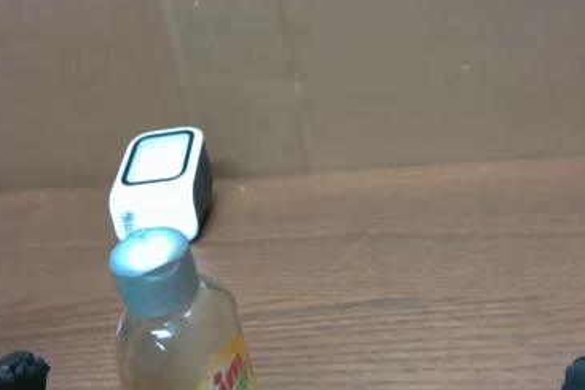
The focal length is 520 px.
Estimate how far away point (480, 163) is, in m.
0.606
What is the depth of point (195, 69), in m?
0.631
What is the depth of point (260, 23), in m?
0.589
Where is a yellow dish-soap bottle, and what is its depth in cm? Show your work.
Position in the image: (180, 346)
Edge pixels: (121, 381), (244, 345)
Size in the image = √((244 − 121)² + (381 − 345)²) = 128 px
True size ≈ 5.3 cm
Depth = focal length × true size / size in the image = 520 × 5.3 / 128 = 21.5 cm
